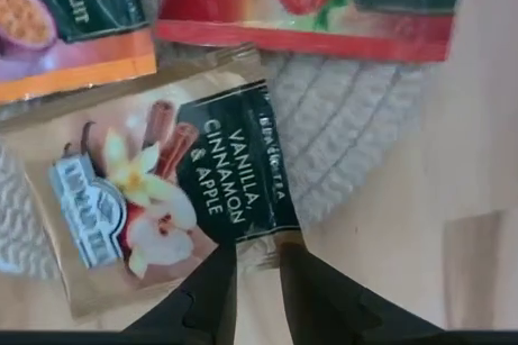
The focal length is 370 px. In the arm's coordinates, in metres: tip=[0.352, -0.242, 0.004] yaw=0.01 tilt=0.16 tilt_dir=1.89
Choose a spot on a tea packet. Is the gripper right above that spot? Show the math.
Tea packet: pixel (148, 154)
Going straight down, the gripper lands at: (259, 254)
Offset right in the picture ≈ -0.032 m
Offset up in the picture ≈ 0.029 m
Picture right, in the arm's axes = (cos(yaw), sin(yaw)) = (cos(0.01), sin(0.01)) = (1.000, 0.010)
Picture up, in the arm's axes = (-sin(yaw), cos(yaw)) = (-0.010, 1.000)
Move = offset right × picture right + offset up × picture up = -0.032 × (1.000, 0.010) + 0.029 × (-0.010, 1.000) = (-0.032, 0.029) m
Goal = tip + move = (0.352, -0.242) + (-0.032, 0.029) = (0.320, -0.213) m
Distance to move = √((-0.032)² + 0.029²) = 0.043 m
Lined up (within 0.02 m)? 0.043 ≥ 0.02, so no
